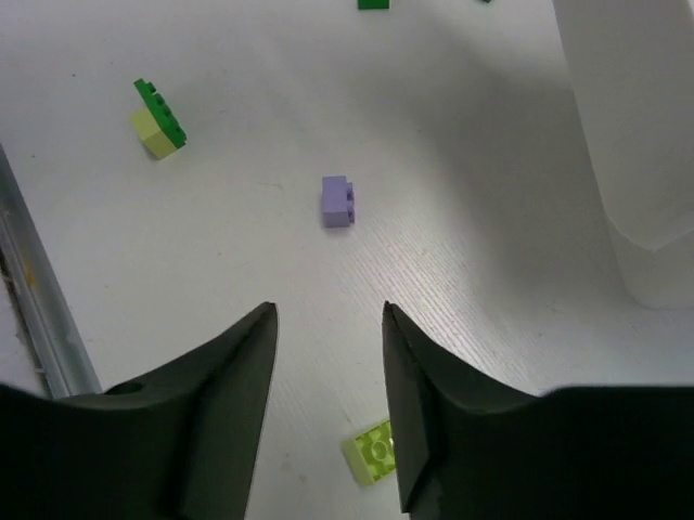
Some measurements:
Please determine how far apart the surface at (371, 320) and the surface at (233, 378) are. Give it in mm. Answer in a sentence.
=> The surface at (233, 378) lies at a distance from the surface at (371, 320) of about 243 millimetres.
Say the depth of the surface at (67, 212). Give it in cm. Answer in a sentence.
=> The depth of the surface at (67, 212) is 38.9 centimetres.
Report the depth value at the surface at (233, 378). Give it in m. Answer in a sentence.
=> In camera coordinates, the surface at (233, 378) has a depth of 0.097 metres.
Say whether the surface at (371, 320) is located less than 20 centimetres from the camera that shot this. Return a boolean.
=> false
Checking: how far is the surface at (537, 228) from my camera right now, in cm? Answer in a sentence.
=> The camera is separated from the surface at (537, 228) by 34.4 centimetres.
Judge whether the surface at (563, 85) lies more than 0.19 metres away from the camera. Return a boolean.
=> true
